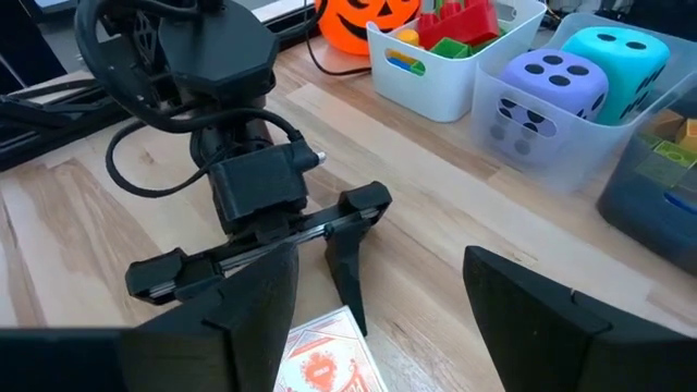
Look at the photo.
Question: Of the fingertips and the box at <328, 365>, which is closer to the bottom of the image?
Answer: the box at <328, 365>

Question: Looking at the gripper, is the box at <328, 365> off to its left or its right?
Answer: left

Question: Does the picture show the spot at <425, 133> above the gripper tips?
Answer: yes

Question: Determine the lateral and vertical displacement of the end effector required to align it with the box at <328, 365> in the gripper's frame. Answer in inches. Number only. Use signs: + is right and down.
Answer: (-1, 5)

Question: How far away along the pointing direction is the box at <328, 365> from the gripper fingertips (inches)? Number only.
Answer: 3

